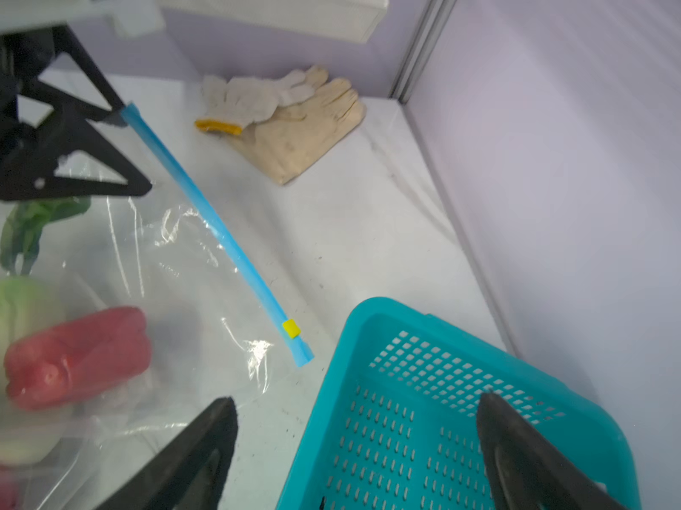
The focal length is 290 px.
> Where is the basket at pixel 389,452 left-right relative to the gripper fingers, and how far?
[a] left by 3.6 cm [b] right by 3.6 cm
b
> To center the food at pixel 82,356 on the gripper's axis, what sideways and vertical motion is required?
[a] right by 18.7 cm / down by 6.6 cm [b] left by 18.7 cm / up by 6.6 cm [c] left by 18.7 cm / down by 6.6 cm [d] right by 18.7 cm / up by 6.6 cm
c
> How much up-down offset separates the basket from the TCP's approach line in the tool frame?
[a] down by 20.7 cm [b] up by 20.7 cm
a
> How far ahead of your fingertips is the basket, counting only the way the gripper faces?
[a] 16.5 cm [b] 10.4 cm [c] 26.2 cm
b
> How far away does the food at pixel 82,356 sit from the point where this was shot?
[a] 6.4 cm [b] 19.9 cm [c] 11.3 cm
b
